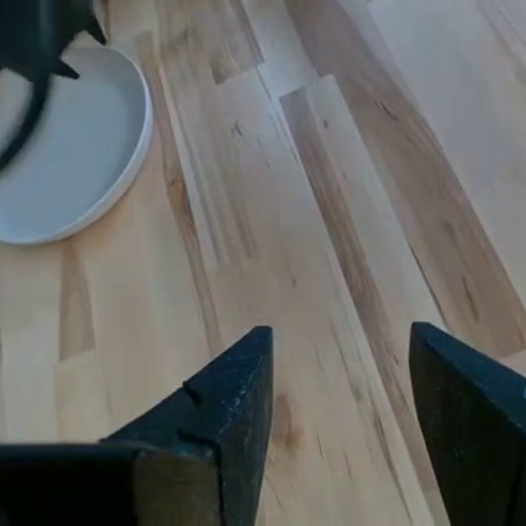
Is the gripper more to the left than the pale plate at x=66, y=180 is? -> No.
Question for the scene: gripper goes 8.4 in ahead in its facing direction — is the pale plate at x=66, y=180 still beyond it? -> Yes.
